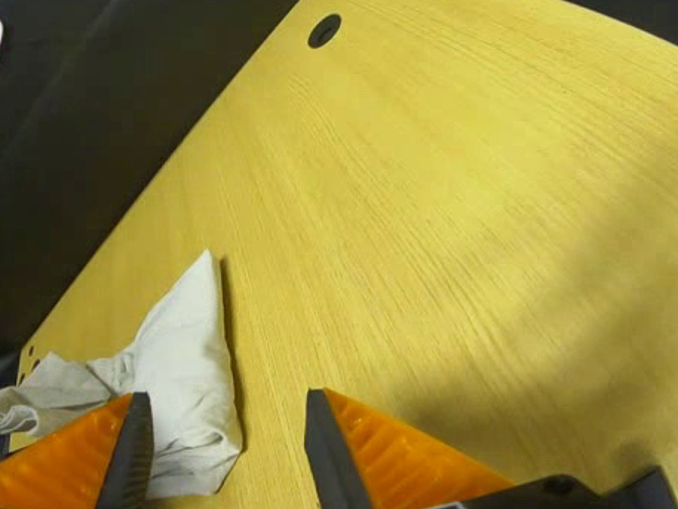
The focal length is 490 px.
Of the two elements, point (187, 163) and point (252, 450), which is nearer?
point (252, 450)

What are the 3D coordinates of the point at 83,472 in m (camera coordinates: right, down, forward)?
(-0.058, 0.065, 0.095)

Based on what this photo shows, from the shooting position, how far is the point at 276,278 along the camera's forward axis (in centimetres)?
43.3

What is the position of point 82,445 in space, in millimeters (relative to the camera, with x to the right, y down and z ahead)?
(-65, 63, 107)

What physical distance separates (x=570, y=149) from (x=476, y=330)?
140mm

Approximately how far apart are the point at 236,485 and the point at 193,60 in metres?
0.628

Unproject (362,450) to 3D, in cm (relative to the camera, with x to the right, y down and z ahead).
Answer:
(1.0, 6.1, 12.1)

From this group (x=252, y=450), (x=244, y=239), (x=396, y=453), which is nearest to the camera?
(x=396, y=453)

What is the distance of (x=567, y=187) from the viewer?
0.888 ft

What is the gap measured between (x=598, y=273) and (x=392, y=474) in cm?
19.1

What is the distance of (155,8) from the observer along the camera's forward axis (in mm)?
532

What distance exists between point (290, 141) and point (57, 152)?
0.374 metres

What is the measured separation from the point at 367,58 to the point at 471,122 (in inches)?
7.34

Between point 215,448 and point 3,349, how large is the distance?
2.419 feet

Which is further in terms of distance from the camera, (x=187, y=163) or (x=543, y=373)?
(x=187, y=163)

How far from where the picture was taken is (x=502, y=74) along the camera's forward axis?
333 mm

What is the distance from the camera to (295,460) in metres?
0.326

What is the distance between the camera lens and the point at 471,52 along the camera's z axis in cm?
36.4

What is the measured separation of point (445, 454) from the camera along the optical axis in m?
0.116

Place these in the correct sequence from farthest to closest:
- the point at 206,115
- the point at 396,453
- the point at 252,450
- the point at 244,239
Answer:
the point at 206,115, the point at 244,239, the point at 252,450, the point at 396,453

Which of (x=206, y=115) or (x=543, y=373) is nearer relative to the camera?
(x=543, y=373)

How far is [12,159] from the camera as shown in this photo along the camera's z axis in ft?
1.837

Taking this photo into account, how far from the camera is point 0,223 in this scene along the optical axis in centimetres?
61.7
